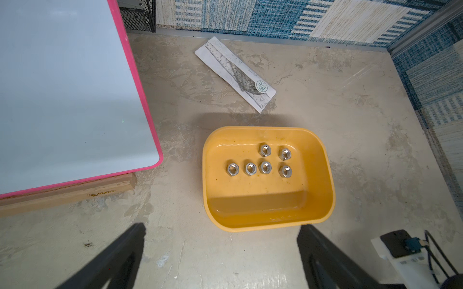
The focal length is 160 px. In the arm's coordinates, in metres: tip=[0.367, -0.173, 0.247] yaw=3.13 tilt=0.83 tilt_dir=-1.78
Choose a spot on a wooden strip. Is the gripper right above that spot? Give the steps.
Wooden strip: pixel (49, 198)
Spot straight below the gripper: (200, 211)
Error right in the picture ≈ -0.209 m
Error up in the picture ≈ 0.022 m
Picture right, in the arm's axes = (cos(yaw), sin(yaw)) = (cos(3.13), sin(3.13)) = (-1.000, 0.012)
Picture up, in the arm's axes = (-sin(yaw), cos(yaw)) = (-0.012, -1.000)
Move = error right * picture right + error up * picture up = -0.209 * (-1.000, 0.012) + 0.022 * (-0.012, -1.000) = (0.209, -0.025) m
Target = tip + move = (0.367, -0.173) + (0.209, -0.025) = (0.576, -0.198) m
Distance to move = sqrt(0.209^2 + (-0.025)^2) = 0.210 m
Lined up (within 0.02 m)? 0.210 >= 0.02, so no
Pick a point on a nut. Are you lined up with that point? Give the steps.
Nut: pixel (285, 170)
Spot straight below the gripper: (200, 211)
Error right in the picture ≈ 0.180 m
Error up in the picture ≈ 0.076 m
Picture right, in the arm's axes = (cos(yaw), sin(yaw)) = (cos(3.13), sin(3.13)) = (-1.000, 0.012)
Picture up, in the arm's axes = (-sin(yaw), cos(yaw)) = (-0.012, -1.000)
Move = error right * picture right + error up * picture up = 0.180 * (-1.000, 0.012) + 0.076 * (-0.012, -1.000) = (-0.181, -0.074) m
Target = tip + move = (0.367, -0.173) + (-0.181, -0.074) = (0.186, -0.247) m
Distance to move = sqrt((-0.181)^2 + (-0.074)^2) = 0.196 m
Lined up (within 0.02 m)? 0.196 >= 0.02, so no
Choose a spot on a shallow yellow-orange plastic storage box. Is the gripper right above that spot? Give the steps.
Shallow yellow-orange plastic storage box: pixel (259, 201)
Spot straight below the gripper: (200, 211)
Error right in the picture ≈ 0.117 m
Error up in the picture ≈ 0.016 m
Picture right, in the arm's axes = (cos(yaw), sin(yaw)) = (cos(3.13), sin(3.13)) = (-1.000, 0.012)
Picture up, in the arm's axes = (-sin(yaw), cos(yaw)) = (-0.012, -1.000)
Move = error right * picture right + error up * picture up = 0.117 * (-1.000, 0.012) + 0.016 * (-0.012, -1.000) = (-0.117, -0.015) m
Target = tip + move = (0.367, -0.173) + (-0.117, -0.015) = (0.250, -0.188) m
Distance to move = sqrt((-0.117)^2 + (-0.015)^2) = 0.118 m
Lined up (within 0.02 m)? 0.118 >= 0.02, so no
